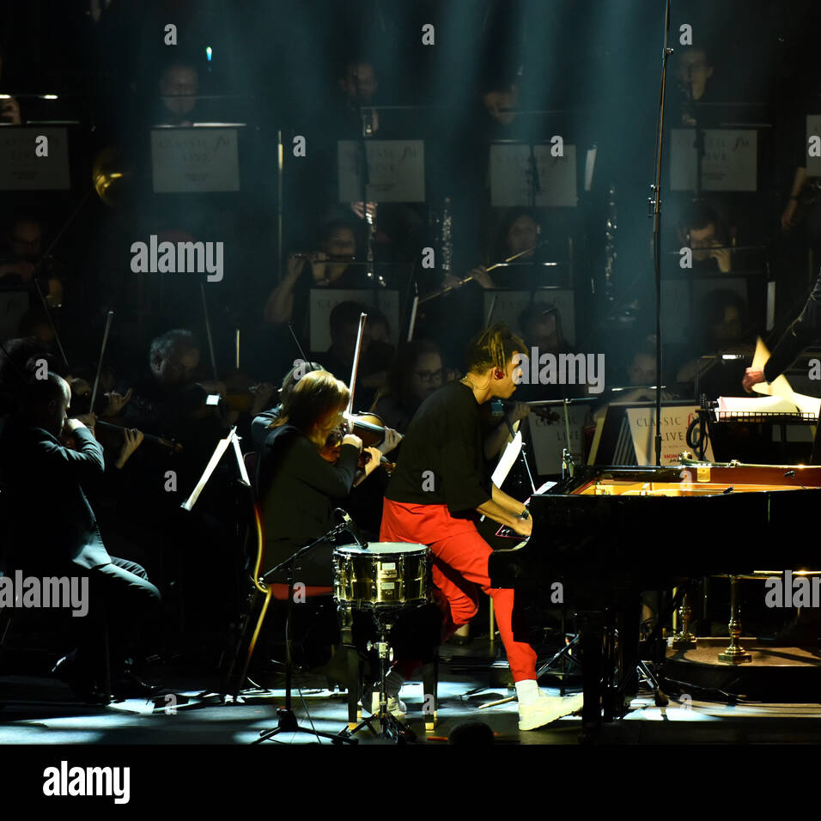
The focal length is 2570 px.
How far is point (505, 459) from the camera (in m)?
10.687
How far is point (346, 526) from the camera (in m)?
9.719
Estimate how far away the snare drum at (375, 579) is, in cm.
943.7
